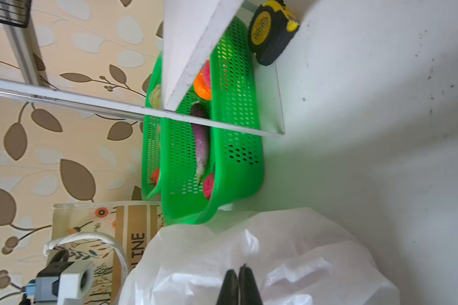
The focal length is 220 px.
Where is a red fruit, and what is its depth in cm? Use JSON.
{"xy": [206, 184], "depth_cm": 36.5}
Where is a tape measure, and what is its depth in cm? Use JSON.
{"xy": [273, 26], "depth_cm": 28.9}
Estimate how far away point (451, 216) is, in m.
0.151
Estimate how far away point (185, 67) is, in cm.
16.4
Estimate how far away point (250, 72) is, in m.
0.363
